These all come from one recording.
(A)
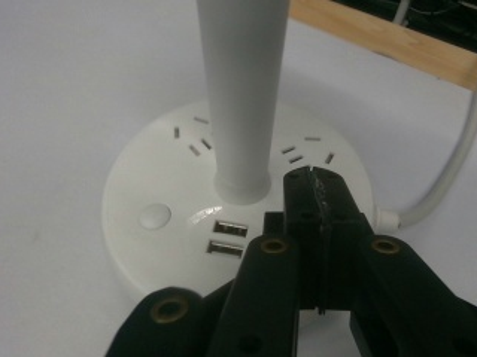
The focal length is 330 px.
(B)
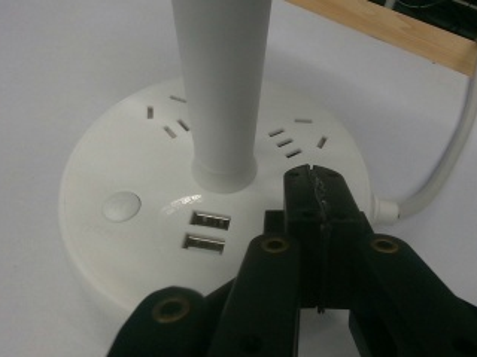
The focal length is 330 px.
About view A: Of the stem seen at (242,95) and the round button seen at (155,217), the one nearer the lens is the stem.
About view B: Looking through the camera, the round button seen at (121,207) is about 11 cm away.
